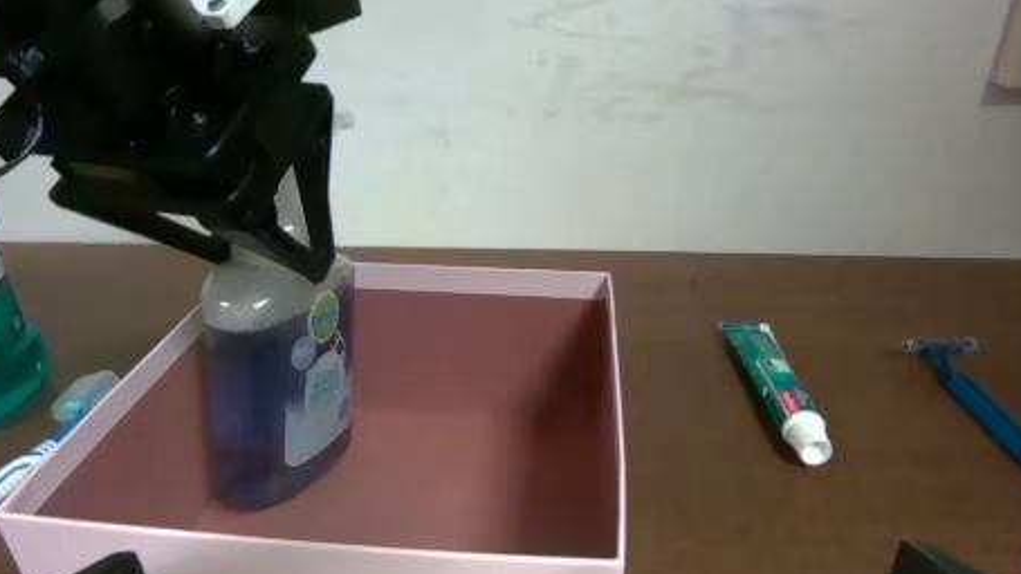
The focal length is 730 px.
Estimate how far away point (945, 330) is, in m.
0.503
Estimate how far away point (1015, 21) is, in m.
0.513
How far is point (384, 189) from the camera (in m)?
0.615
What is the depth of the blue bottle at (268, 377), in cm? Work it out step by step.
Physical size ≈ 6.7 cm
Endpoints: (209, 377), (351, 377)
Size in the image = 351 − 209 = 142 px
Depth = focal length × physical size / size in the image = 730 × 6.7 / 142 = 34.4 cm
